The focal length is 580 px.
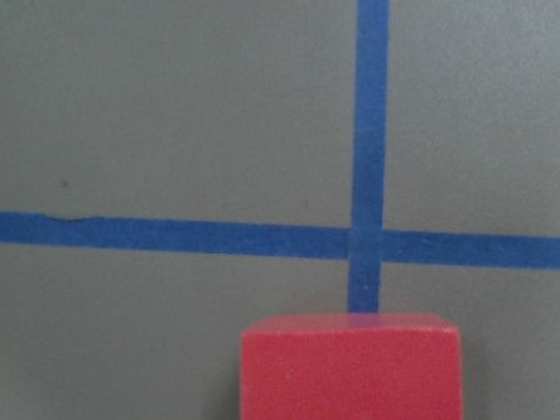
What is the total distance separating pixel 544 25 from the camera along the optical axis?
0.18 m

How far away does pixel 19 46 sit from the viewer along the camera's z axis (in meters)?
0.20

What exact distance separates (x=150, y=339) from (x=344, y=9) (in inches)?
4.79

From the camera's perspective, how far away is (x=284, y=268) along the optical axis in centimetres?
18.2

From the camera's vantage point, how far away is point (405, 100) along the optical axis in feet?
0.60

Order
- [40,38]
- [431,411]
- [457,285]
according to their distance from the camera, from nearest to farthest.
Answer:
[431,411]
[457,285]
[40,38]

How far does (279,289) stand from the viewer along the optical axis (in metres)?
0.18

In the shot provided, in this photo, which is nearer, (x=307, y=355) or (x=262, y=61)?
(x=307, y=355)

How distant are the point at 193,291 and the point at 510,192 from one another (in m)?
0.10

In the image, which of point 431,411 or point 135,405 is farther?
point 135,405

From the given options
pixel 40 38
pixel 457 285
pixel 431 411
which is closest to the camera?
pixel 431 411

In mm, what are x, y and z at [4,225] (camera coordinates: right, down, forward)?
(-88, 5, 193)

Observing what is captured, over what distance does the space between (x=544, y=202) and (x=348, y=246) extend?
0.204 feet

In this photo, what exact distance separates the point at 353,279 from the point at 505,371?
5.4cm

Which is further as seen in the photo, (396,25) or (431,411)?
(396,25)

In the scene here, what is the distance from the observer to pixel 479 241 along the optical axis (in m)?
0.18

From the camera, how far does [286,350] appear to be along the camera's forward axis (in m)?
0.13

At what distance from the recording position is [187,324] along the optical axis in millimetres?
184

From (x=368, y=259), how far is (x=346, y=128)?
42mm

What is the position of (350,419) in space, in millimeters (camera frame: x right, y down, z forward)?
(16, 47, 128)

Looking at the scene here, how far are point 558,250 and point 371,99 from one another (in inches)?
2.94

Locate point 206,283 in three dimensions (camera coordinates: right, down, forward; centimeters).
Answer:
(-2.3, 2.3, 18.5)

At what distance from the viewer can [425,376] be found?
0.13 meters
